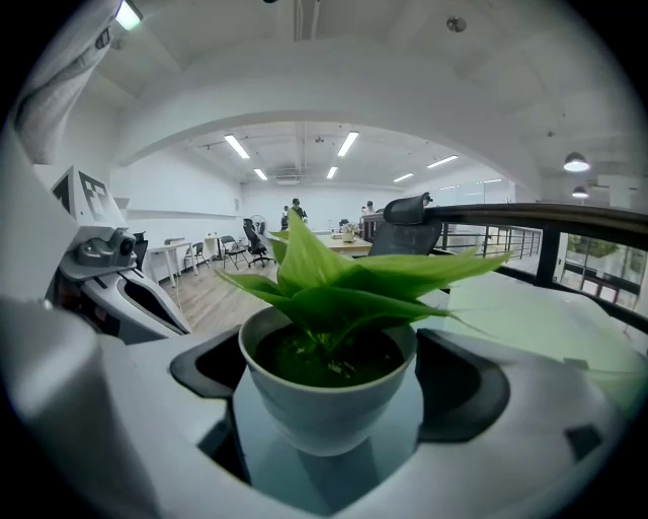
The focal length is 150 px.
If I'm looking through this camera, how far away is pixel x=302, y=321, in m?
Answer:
about 0.09m
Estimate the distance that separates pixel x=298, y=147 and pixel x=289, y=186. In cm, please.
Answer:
about 214cm
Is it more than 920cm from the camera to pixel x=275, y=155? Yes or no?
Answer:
no
